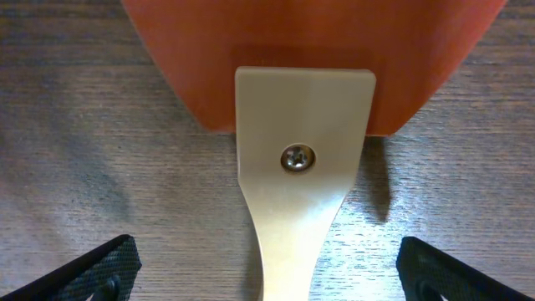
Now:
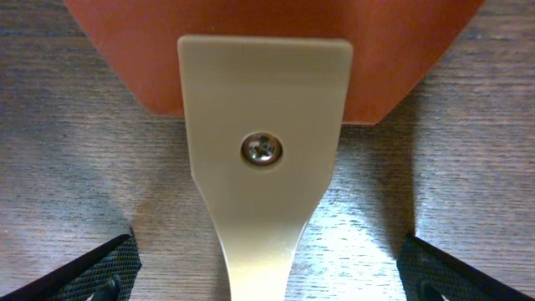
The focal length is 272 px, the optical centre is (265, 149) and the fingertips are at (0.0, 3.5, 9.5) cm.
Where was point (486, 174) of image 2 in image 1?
[482, 175]
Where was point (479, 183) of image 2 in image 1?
[477, 183]
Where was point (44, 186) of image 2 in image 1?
[97, 192]
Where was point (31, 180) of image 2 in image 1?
[86, 186]
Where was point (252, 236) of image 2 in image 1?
[285, 233]
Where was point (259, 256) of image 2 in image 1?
[289, 251]
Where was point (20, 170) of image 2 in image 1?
[77, 178]
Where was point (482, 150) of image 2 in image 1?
[479, 155]
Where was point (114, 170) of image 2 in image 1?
[160, 177]
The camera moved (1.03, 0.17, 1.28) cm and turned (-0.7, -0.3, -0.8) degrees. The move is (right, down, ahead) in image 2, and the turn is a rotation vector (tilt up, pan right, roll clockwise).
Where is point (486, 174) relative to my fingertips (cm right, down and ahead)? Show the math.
In image 1: (482, 175)
Lens distortion: small
Without the rotation = (482, 175) rotated by (0.7, 0.3, 0.8) degrees = (484, 175)
Disparity in x = 484 - 486 = -2 px, too small to triangulate
Estimated depth: about 8.2 cm
Right of the camera = (x - centre x) * depth / focal length = (486 - 265) * 8.2 / 272 = 6.7 cm
Down from the camera = (y - centre y) * depth / focal length = (174 - 149) * 8.2 / 272 = 0.8 cm
From the fingertips = (right, down, depth) - fingertips = (6.7, 0.8, 8.2) - (0.0, 3.5, 9.5) = (6.7, -2.7, -1.3) cm
Between the fingers? no
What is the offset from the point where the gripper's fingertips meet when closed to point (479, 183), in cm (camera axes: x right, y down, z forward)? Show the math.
In image 1: (477, 183)
Lens distortion: small
Without the rotation = (477, 183) rotated by (0.7, 0.3, 0.8) degrees = (478, 183)
Disparity in x = 478 - 479 = -1 px, too small to triangulate
Estimated depth: about 8.3 cm
Right of the camera = (x - centre x) * depth / focal length = (479 - 265) * 8.3 / 272 = 6.5 cm
Down from the camera = (y - centre y) * depth / focal length = (183 - 149) * 8.3 / 272 = 1.0 cm
From the fingertips = (right, down, depth) - fingertips = (6.5, 1.0, 8.3) - (0.0, 3.5, 9.5) = (6.5, -2.5, -1.2) cm
Between the fingers? no
